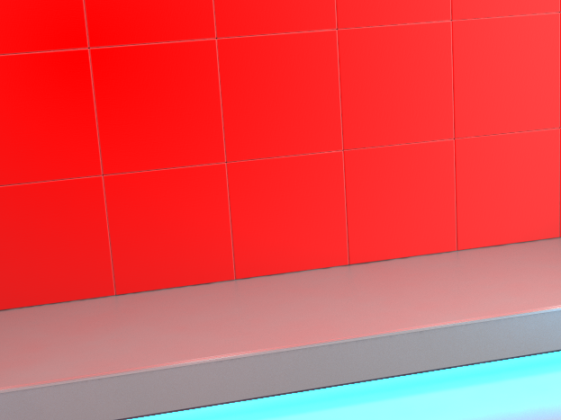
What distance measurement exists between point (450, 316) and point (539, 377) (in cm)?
40

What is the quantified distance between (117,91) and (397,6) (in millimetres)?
1196

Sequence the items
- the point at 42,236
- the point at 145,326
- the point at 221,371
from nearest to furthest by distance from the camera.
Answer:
1. the point at 221,371
2. the point at 145,326
3. the point at 42,236

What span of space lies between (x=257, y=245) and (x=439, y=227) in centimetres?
82

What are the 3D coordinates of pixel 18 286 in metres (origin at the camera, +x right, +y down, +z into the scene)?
(-1.04, 0.31, 3.13)

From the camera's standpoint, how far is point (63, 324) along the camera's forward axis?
2942 mm

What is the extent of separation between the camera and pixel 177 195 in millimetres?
3223

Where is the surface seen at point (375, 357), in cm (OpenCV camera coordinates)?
(31, 49, 268)

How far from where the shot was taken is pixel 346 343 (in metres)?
2.64

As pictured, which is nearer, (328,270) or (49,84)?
(49,84)

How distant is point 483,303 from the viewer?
291 centimetres

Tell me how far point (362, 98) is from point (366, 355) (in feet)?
3.79

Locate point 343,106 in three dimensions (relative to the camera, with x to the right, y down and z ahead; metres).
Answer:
(0.26, -0.43, 3.32)

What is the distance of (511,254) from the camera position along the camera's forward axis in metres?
3.48

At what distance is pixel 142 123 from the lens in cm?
313

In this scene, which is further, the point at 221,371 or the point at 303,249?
the point at 303,249

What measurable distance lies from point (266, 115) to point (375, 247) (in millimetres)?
759

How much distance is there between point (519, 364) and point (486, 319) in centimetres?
35

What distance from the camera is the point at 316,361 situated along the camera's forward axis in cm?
263

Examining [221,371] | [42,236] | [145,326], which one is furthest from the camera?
[42,236]

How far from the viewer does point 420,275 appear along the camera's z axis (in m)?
3.27

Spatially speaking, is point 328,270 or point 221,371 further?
point 328,270

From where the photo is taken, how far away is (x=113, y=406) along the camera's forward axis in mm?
2491
